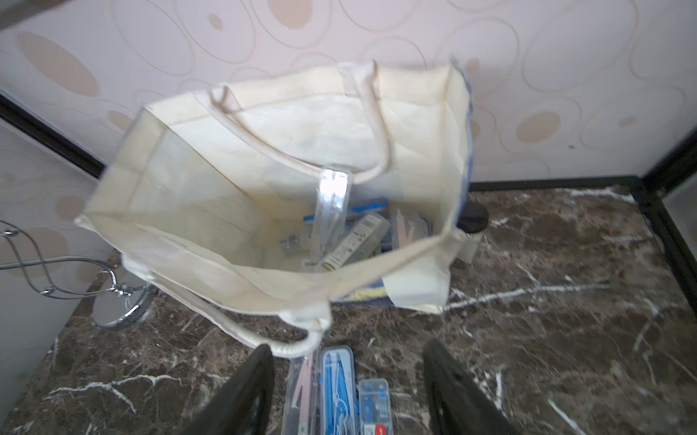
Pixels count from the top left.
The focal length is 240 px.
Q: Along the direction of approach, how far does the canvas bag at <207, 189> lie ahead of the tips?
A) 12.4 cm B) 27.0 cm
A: B
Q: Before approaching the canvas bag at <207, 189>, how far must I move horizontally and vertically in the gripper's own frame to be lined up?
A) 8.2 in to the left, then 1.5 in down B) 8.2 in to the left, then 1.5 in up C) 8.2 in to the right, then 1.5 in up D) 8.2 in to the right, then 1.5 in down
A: A
